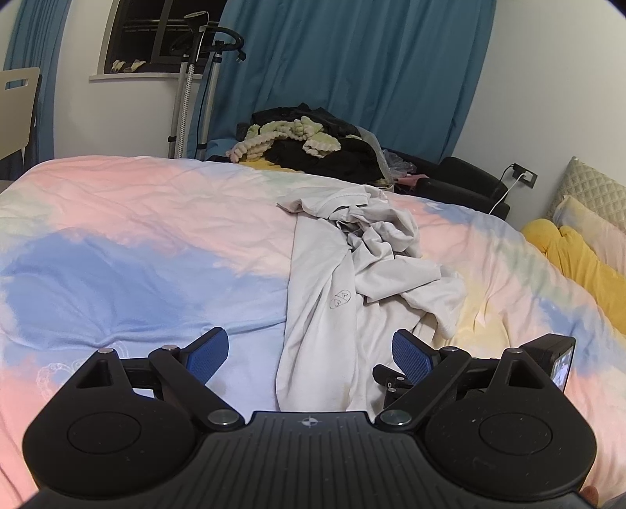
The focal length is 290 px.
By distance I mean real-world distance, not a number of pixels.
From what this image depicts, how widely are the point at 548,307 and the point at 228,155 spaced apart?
1.293 metres

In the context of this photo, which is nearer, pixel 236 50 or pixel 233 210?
pixel 233 210

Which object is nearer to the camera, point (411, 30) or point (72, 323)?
point (72, 323)

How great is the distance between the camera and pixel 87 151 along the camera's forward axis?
1.261 m

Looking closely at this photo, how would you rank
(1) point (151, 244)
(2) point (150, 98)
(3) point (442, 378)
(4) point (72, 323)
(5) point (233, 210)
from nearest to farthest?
(3) point (442, 378), (4) point (72, 323), (1) point (151, 244), (5) point (233, 210), (2) point (150, 98)

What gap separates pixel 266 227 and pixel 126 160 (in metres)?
0.355

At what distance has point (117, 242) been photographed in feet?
1.040

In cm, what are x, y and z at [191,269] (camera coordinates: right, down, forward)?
(-13.7, 0.7, 31.9)

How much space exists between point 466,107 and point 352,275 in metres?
1.998

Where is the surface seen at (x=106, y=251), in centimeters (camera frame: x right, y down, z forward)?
(-24.9, -1.3, 29.7)

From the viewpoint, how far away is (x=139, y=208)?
38.9 centimetres

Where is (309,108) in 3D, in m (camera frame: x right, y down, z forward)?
(-0.001, -0.863, 1.487)

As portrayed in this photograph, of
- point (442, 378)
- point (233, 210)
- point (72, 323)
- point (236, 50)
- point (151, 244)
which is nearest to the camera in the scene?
point (442, 378)

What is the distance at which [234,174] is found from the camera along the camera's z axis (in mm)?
586

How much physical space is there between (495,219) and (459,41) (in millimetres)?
1433

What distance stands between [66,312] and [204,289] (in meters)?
0.153

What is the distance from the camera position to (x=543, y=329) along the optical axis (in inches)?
16.37

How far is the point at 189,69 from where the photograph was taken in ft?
3.143

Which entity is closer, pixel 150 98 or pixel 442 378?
pixel 442 378

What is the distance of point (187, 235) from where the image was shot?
1.228 ft

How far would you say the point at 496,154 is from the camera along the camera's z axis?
148.1 centimetres

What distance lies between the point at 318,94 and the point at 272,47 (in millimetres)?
380

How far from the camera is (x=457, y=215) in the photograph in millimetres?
768
